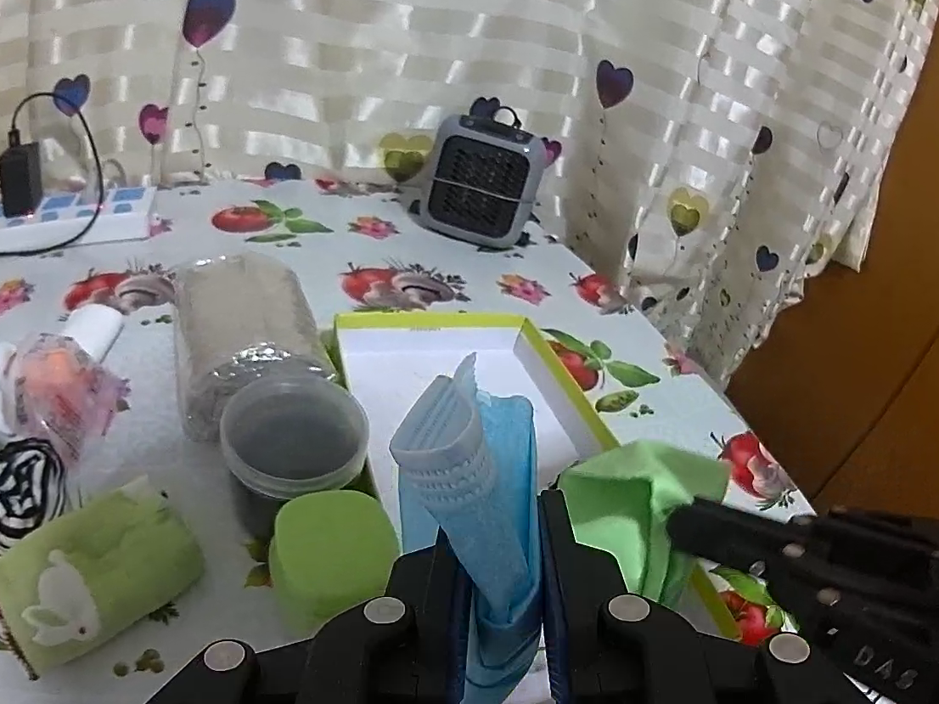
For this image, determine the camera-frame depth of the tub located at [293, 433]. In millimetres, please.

Approximately 221 mm.

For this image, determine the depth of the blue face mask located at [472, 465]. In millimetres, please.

Approximately 79 mm.

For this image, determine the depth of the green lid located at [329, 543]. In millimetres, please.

Approximately 183 mm.

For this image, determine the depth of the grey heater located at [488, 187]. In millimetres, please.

Approximately 520 mm.

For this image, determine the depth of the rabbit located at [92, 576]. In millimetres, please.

Approximately 159 mm.

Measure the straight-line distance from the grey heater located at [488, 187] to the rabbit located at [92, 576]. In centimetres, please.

Approximately 48.3 cm.

